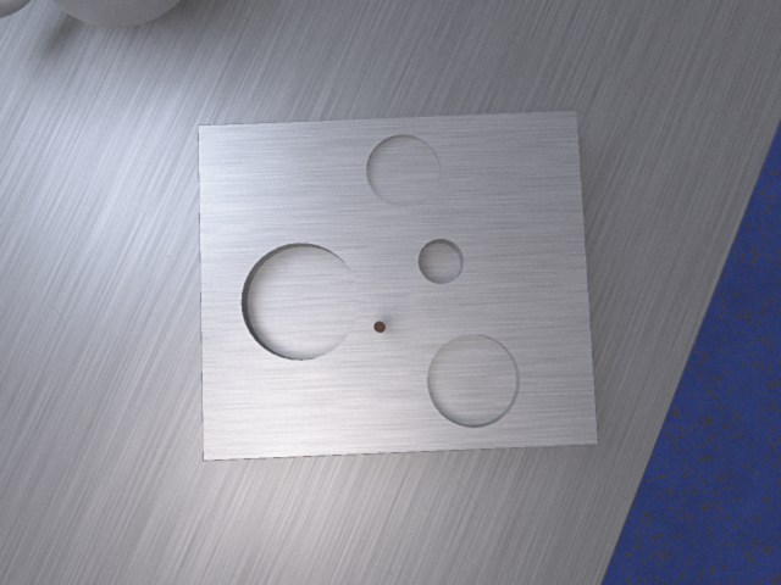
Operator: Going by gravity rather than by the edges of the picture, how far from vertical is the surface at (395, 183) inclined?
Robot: 90°
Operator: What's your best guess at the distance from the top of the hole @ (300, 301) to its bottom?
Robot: 0.011 metres
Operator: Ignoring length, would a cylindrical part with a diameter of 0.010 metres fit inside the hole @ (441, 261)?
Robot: yes
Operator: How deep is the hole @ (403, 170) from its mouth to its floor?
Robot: 0.004 metres
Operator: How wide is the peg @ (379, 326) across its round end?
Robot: 0.005 metres
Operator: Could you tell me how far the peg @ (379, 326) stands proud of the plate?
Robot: 0.027 metres
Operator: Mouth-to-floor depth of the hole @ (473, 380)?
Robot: 0.007 metres
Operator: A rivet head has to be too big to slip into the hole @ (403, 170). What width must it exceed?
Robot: 0.033 metres
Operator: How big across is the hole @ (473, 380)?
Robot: 0.041 metres
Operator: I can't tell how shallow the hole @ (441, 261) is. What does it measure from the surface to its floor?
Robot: 0.013 metres
